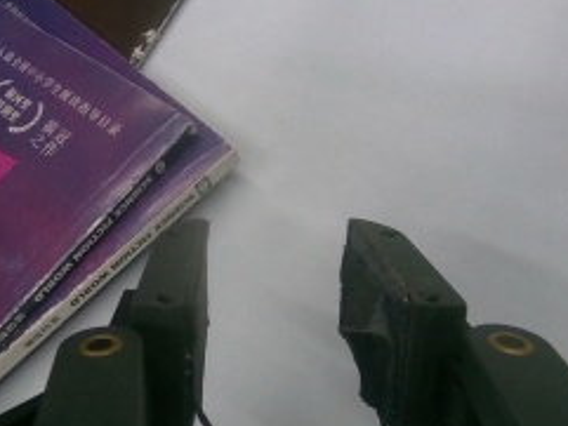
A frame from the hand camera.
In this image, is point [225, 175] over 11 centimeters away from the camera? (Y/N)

Y

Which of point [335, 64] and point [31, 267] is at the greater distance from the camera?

point [335, 64]

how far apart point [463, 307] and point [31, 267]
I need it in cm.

about 10.8 centimeters

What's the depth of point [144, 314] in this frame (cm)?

about 7.0 centimeters

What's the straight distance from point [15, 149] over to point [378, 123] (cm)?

about 10.9 centimeters

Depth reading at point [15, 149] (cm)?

about 14.9 centimeters

